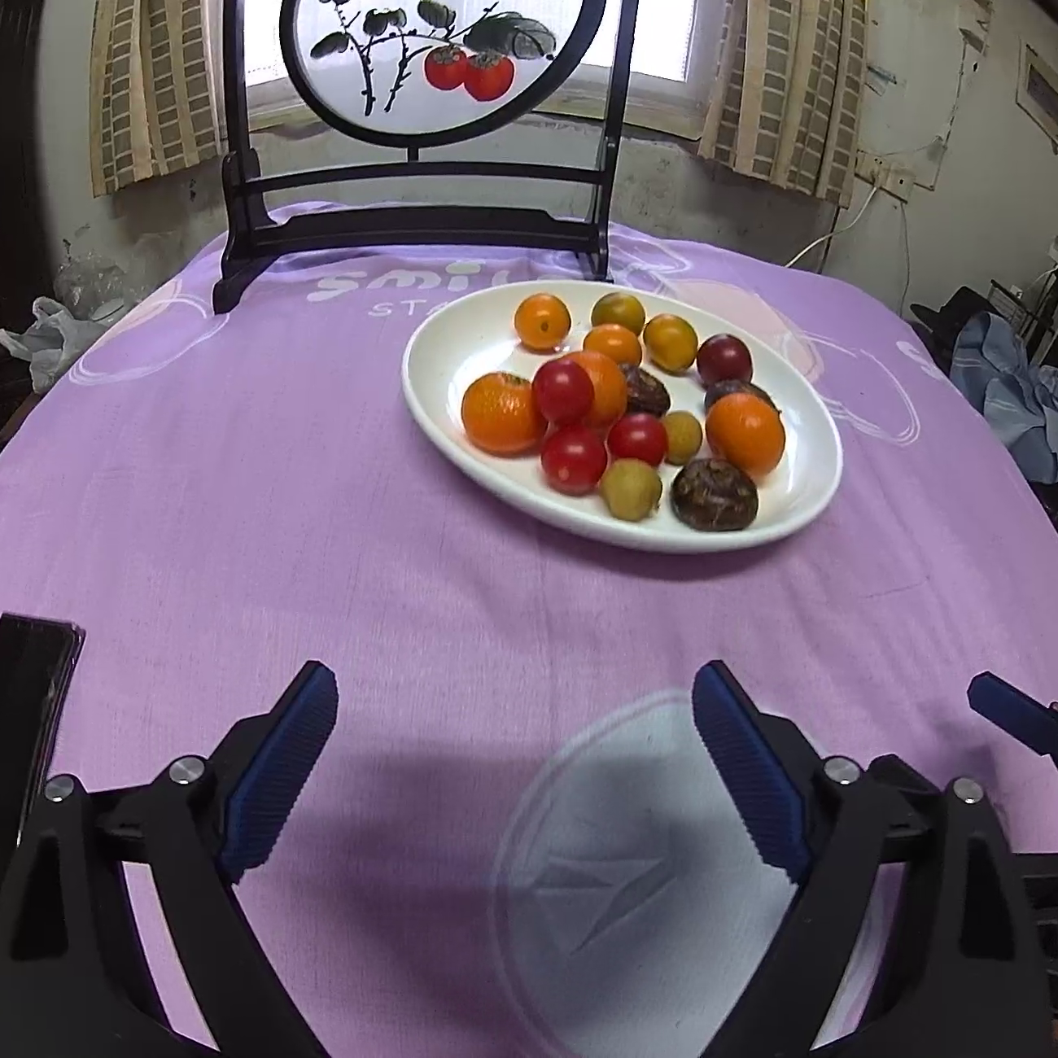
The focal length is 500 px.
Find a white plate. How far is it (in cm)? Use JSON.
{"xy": [469, 339], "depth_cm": 30.4}
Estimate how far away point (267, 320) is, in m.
0.347
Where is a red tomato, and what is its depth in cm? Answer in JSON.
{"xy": [572, 456], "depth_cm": 21.8}
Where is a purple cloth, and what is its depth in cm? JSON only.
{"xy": [229, 494], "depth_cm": 22.7}
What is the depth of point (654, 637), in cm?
19.7
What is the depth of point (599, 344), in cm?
28.5
